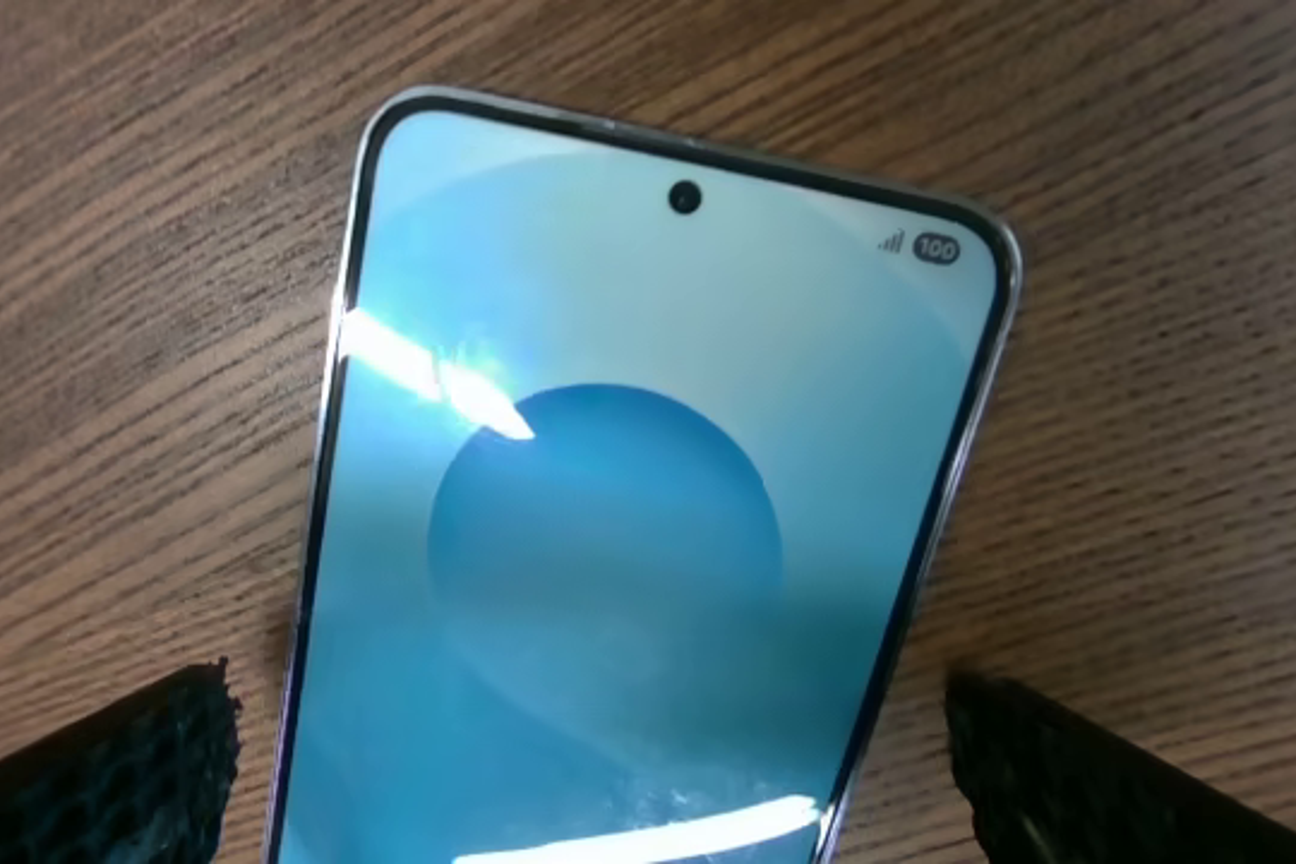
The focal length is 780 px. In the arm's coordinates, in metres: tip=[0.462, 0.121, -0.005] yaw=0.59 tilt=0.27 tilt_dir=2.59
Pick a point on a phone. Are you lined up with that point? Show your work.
Phone: pixel (670, 327)
Going straight down, the gripper lands at: (607, 694)
Offset right in the image ≈ 0.006 m
Offset up in the image ≈ 0.047 m
Image right, in the arm's axes = (cos(yaw), sin(yaw)) = (cos(0.59), sin(0.59)) = (0.831, 0.556)
Image up, in the arm's axes = (-sin(yaw), cos(yaw)) = (-0.556, 0.831)
Move = offset right · image right + offset up · image up = 0.006 · (0.831, 0.556) + 0.047 · (-0.556, 0.831) = (-0.021, 0.042) m
New position = tip + move = (0.462, 0.121) + (-0.021, 0.042) = (0.441, 0.163) m
Length of the move = √((-0.021)² + 0.042²) = 0.047 m
Lined up (within 0.02 m)? 0.047 ≥ 0.02, so no
